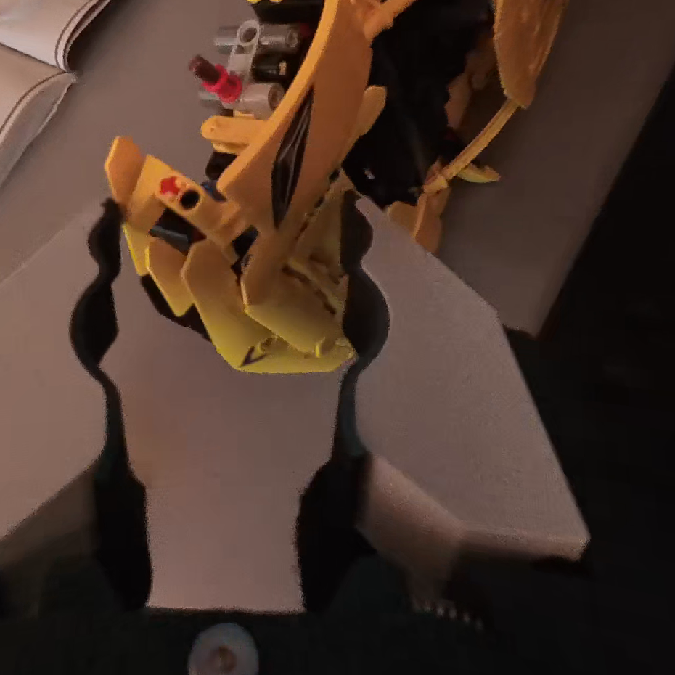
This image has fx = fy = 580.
### Please identify which of point (366,528) and point (619,287) is nearest the camera.
point (366,528)

### Estimate, in the real 3D scene, the distance from point (366,528) to point (340,491). [metres]
0.144 m

### Estimate how far from the lens point (98,85) is. [metres]
0.299 m

